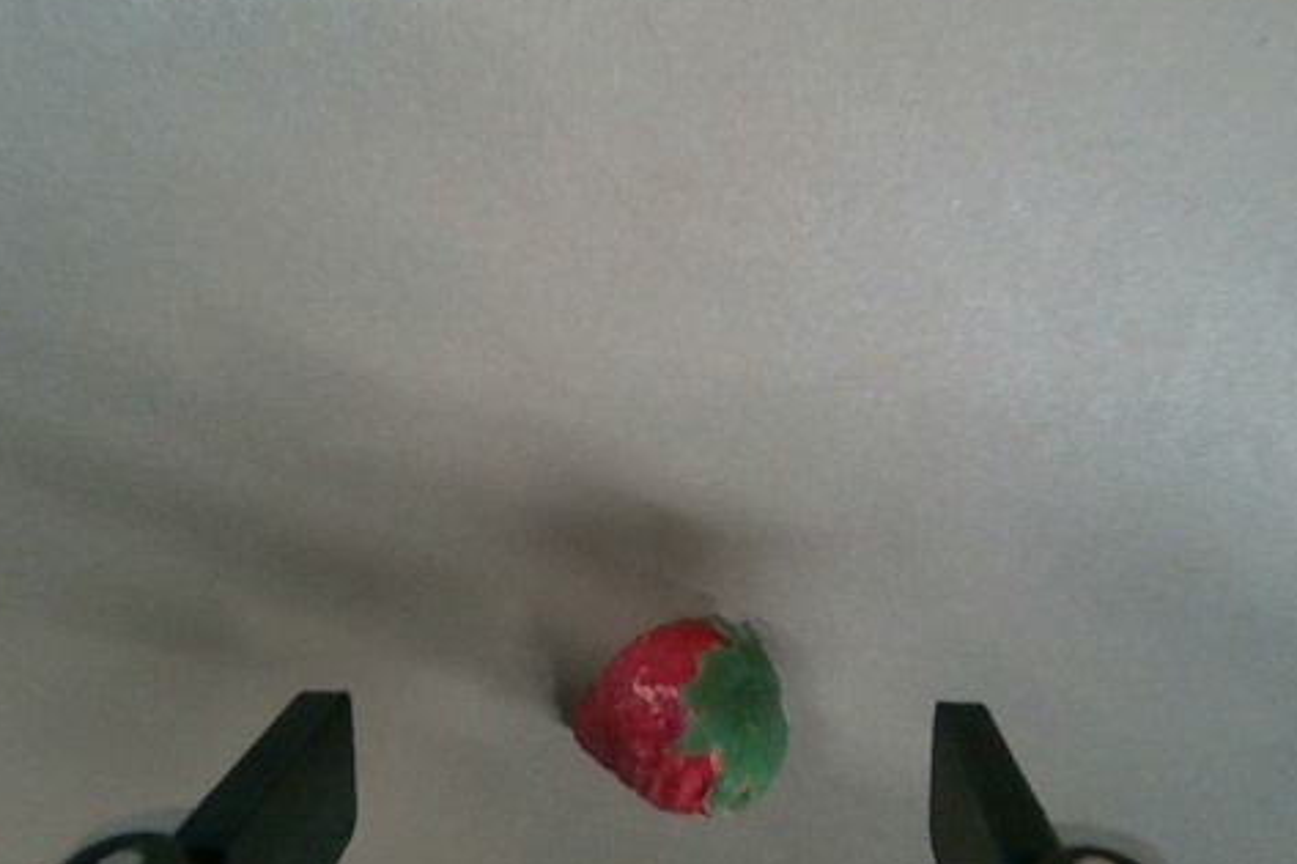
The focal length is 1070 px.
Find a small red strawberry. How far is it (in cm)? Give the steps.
Location: (681, 717)
Opposite edges: (623, 652), (772, 777)
Apparent size = √((772 - 623)² + (777 - 652)²) = 194 px
True size ≈ 3.1 cm
Depth = focal length · true size / apparent size = 1070 · 3.1 / 194 = 17.1 cm
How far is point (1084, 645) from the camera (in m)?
0.197
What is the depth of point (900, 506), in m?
0.189
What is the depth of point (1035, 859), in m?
0.114
